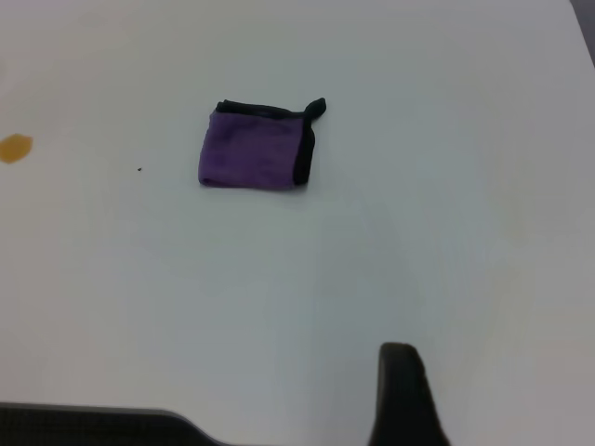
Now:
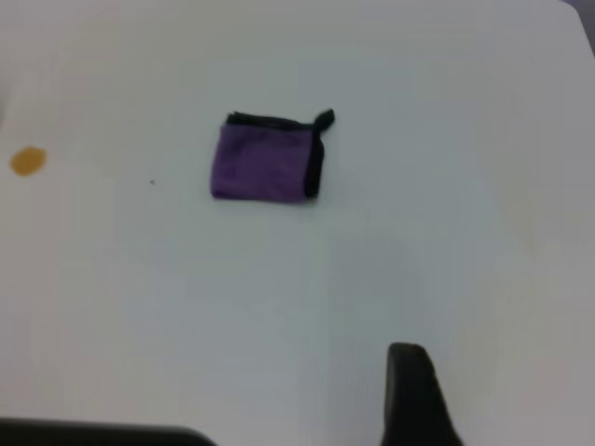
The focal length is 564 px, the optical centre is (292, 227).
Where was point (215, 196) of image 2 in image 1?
[203, 184]
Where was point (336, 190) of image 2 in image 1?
[326, 178]
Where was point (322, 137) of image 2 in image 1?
[313, 126]
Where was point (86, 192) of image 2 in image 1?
[73, 180]
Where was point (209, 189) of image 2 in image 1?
[198, 176]
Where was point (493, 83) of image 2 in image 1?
[484, 72]
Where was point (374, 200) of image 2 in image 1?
[364, 189]
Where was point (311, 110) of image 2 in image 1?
[304, 102]
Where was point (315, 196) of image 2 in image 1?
[305, 184]
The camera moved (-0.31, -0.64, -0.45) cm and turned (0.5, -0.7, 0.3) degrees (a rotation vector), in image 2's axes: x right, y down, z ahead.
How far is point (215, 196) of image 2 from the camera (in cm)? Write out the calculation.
Match in image 1: (203, 184)
Lens distortion: small
With the camera's turn undone = (203, 184) rotated by (-0.5, 0.7, -0.3) degrees = (210, 189)
Parallax in y = 189 - 196 = -7 px, too small to triangulate
Estimated depth ≈ 57.6 cm
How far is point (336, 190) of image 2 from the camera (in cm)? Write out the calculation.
Match in image 1: (326, 178)
Lens distortion: small
With the camera's turn undone = (326, 178) rotated by (-0.5, 0.7, -0.3) degrees = (333, 183)
Parallax in y = 183 - 190 = -7 px, too small to triangulate
Estimated depth ≈ 57.0 cm
